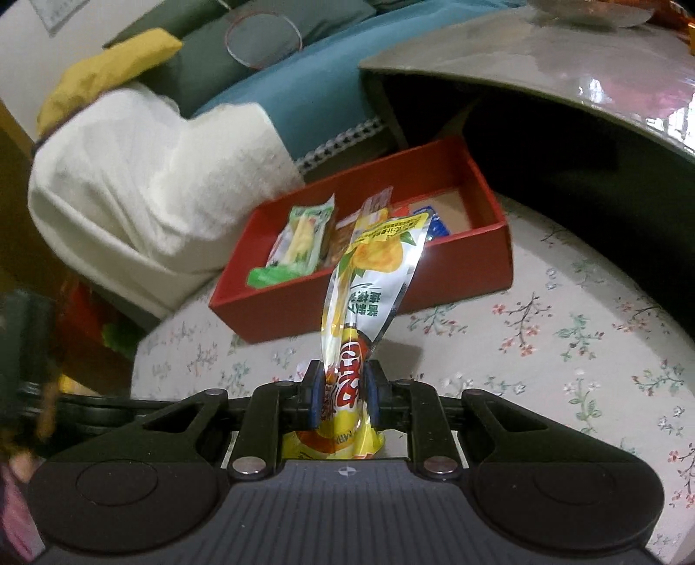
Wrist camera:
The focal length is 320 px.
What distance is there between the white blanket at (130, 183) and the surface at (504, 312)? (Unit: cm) Roughly 47.8 centimeters in a straight line.
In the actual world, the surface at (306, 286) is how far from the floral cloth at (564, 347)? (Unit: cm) roughly 22.0 centimeters
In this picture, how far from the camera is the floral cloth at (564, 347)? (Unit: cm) Roughly 20.9 centimeters from the viewpoint.
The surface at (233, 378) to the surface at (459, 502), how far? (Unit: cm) It's about 32.9 centimeters.
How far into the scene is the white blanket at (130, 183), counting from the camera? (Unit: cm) 35.8 centimeters or so.
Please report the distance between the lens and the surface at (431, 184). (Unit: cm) Estimated at 38.8 centimeters.
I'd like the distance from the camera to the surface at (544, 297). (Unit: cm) The depth is 24.0 centimeters.
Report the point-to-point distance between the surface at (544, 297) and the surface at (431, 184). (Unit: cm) Roughly 21.4 centimeters.
